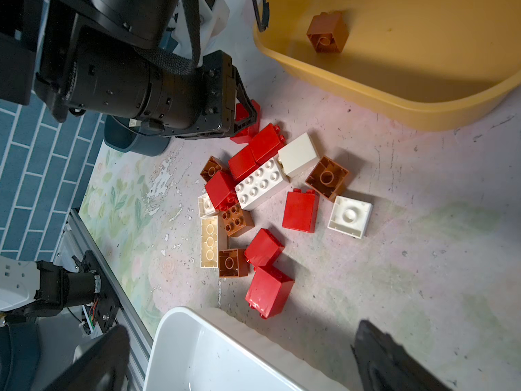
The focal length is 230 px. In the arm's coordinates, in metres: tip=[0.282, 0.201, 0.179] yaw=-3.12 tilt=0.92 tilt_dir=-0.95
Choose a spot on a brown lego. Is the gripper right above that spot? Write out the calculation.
Brown lego: at (327, 32)
Going straight down, the gripper lands at: (338, 293)
Gap right in the image: about 0.023 m, ignoring height (the point only appears left of the landing spot because of the viewpoint)
Gap up in the image: about 0.246 m
Image right, in the arm's axes = (cos(yaw), sin(yaw)) = (cos(-3.12), sin(-3.12)) = (-1.000, -0.022)
Image up, in the arm's axes = (-sin(yaw), cos(yaw)) = (0.022, -1.000)
Move = gap right * image right + gap up * image up = 0.023 * (-1.000, -0.022) + 0.246 * (0.022, -1.000) = (-0.018, -0.247) m
New position = tip + move = (0.282, 0.201) + (-0.018, -0.247) = (0.264, -0.046) m
Length of the move = sqrt((-0.018)^2 + (-0.247)^2) = 0.248 m
Lined up (within 0.02 m)? 0.248 >= 0.02, so no
